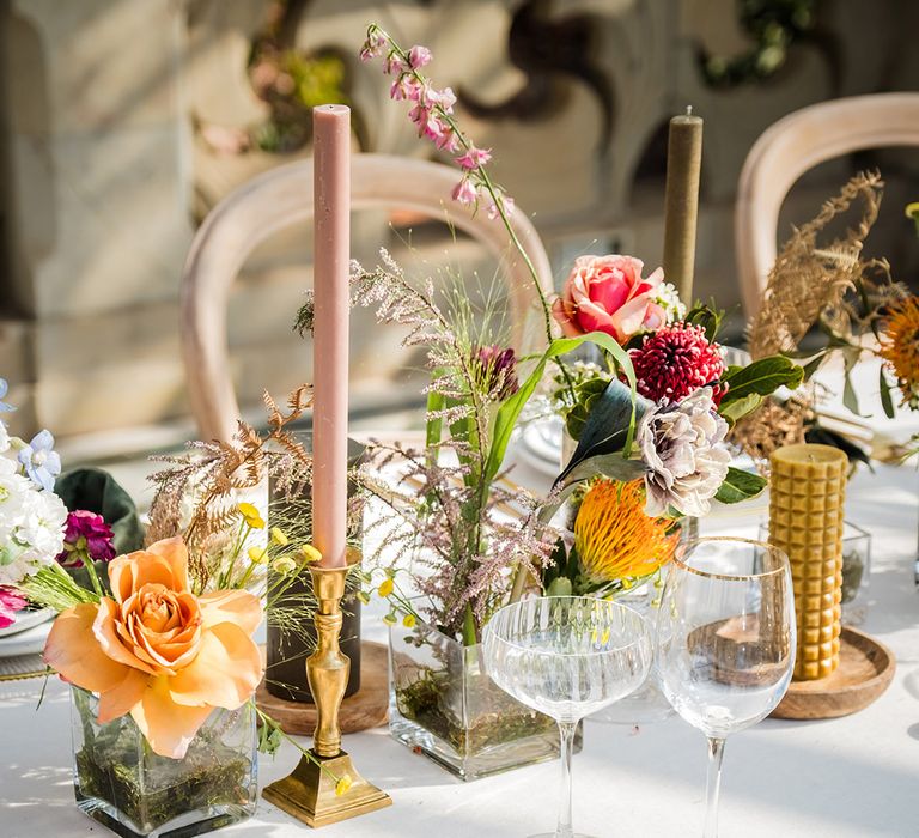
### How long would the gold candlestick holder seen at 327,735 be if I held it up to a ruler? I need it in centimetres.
16.0

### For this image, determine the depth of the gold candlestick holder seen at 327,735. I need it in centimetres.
141.7

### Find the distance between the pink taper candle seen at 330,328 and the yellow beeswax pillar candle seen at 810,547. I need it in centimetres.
42.5

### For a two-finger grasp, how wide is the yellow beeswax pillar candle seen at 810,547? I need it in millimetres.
47

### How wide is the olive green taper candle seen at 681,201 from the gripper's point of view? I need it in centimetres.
2.2

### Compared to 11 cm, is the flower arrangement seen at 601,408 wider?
yep

